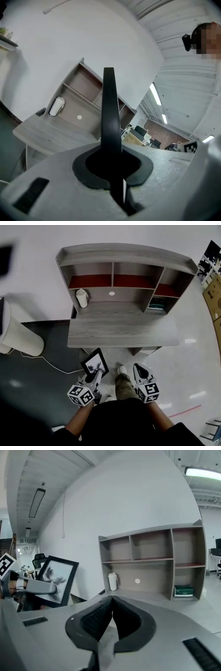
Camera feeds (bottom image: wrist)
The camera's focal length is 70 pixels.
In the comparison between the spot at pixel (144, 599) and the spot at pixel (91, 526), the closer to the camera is the spot at pixel (144, 599).
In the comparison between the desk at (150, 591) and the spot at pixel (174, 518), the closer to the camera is the spot at pixel (174, 518).
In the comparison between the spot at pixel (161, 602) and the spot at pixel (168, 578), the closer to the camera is the spot at pixel (161, 602).
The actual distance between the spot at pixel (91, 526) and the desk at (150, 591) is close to 1041 mm.
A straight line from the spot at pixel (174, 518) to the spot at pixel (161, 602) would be 713 mm long.
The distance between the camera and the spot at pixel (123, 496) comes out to 654 mm.
